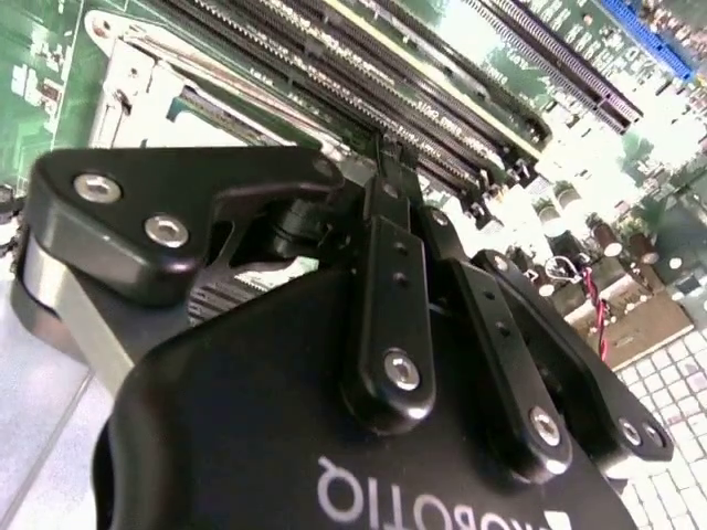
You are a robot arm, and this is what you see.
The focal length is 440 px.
**Question:** How far back from the lens is the spot at pixel column 375, row 324?
**Answer:** Approx. 7.6 centimetres

**Question:** Verify: the spot at pixel column 43, row 485 has smaller depth from the camera than the spot at pixel column 372, row 262.
**Answer:** No

**Question:** Please tell me the depth of the spot at pixel column 556, row 442 as seen from the camera.
**Answer:** Approx. 7.4 centimetres

**Question:** Checking: how far is the spot at pixel column 318, row 102 from my camera right now?
**Answer:** Approx. 13.9 centimetres

**Question:** Give me the range from the camera to the spot at pixel column 371, row 342.
**Answer:** Approx. 7.2 centimetres

